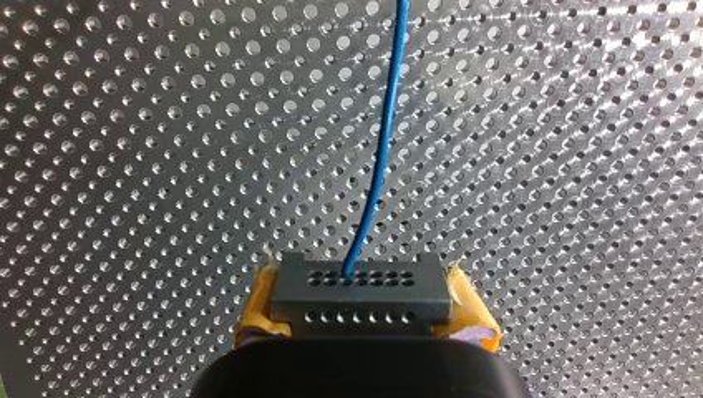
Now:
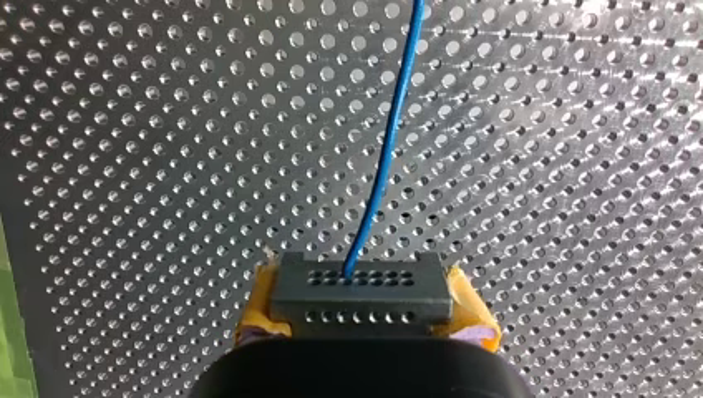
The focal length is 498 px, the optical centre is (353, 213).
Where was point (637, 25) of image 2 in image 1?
out of view
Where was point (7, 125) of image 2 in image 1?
out of view
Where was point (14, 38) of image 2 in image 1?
out of view
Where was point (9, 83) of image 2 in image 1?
out of view
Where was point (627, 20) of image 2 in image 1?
out of view
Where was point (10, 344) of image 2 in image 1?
out of view
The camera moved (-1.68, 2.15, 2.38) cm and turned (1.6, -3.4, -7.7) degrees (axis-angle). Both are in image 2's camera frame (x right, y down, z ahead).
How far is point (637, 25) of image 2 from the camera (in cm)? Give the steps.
Same point in image 1: out of view, so can't triangulate
Depth by eye: about 30.4 cm
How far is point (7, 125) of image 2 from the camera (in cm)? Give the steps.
Same point in image 1: out of view, so can't triangulate
Depth by eye: about 36.4 cm
